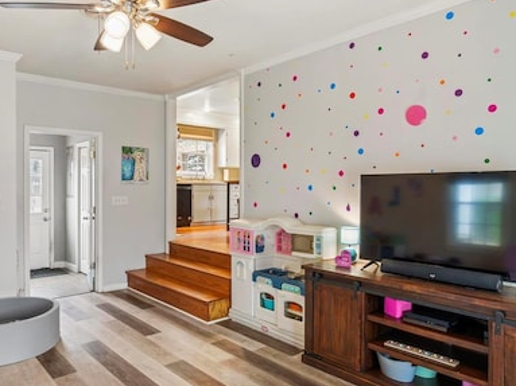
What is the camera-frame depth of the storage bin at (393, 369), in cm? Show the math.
Opposite edges: (378, 363), (415, 375)
True size parallel to the image plane ≈ 26.5 cm
Apparent size = √((415 - 378)² + (375 - 363)²) = 39 px
Focal length ≈ 400 px
Depth = focal length × true size / apparent size = 400 × 26.5 / 39 = 271.8 cm
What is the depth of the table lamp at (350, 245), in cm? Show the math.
Opposite edges: (354, 225), (354, 262)
True size parallel to the image plane ≈ 30.7 cm
Apparent size = 262 - 225 = 37 px
Depth = focal length × true size / apparent size = 400 × 30.7 / 37 = 331.9 cm
